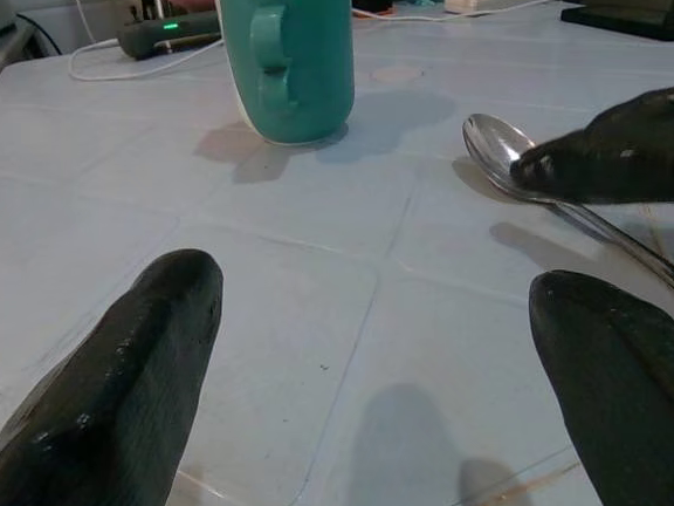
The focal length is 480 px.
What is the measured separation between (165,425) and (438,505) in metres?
0.079

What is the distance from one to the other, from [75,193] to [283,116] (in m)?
0.126

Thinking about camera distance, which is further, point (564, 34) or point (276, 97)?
point (564, 34)

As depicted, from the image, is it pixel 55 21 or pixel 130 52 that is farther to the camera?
pixel 55 21

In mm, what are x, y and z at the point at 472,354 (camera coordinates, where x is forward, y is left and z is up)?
(156, -44, -33)

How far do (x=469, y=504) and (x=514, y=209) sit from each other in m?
0.142

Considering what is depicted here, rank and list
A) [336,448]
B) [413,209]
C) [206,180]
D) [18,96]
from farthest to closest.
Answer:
[18,96]
[206,180]
[413,209]
[336,448]

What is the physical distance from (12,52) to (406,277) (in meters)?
0.710

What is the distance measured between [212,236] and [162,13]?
519 mm

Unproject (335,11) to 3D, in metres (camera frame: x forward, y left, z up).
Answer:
(0.247, 0.001, 0.125)

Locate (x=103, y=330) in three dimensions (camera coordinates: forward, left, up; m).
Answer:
(0.069, 0.033, -0.011)

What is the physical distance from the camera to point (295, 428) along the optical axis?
0.139 meters

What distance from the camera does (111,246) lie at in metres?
0.223

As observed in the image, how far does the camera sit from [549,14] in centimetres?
57.5

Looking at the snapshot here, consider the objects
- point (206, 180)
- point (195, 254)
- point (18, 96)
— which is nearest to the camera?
point (195, 254)

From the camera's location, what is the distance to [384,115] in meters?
0.332

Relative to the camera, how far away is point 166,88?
0.430 metres

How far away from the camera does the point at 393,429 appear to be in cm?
13.7

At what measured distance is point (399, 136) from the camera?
30.1 centimetres

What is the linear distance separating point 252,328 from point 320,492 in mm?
65

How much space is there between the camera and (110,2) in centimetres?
87.4

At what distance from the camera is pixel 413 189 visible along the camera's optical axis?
0.245 metres

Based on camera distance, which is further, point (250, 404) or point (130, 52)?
point (130, 52)
